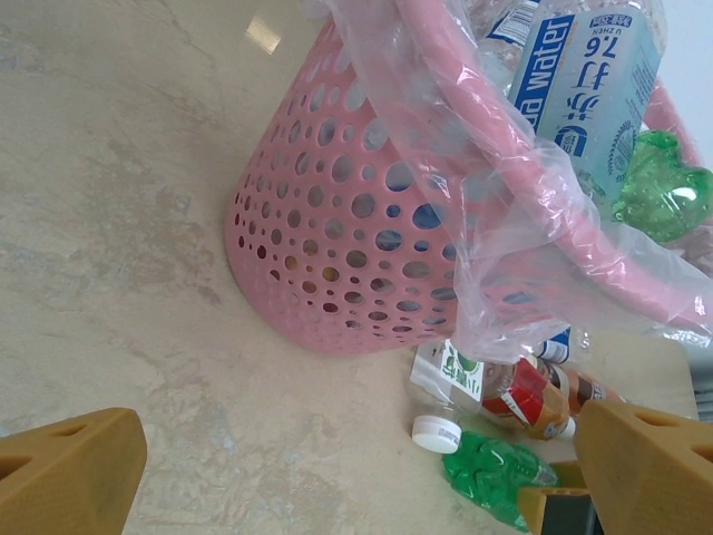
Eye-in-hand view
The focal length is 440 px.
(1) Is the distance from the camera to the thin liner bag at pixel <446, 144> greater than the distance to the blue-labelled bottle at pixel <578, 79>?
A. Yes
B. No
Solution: B
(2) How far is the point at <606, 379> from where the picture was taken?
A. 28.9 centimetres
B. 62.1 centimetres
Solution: B
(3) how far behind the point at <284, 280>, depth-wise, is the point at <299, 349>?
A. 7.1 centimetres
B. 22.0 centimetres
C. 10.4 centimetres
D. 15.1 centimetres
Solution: A
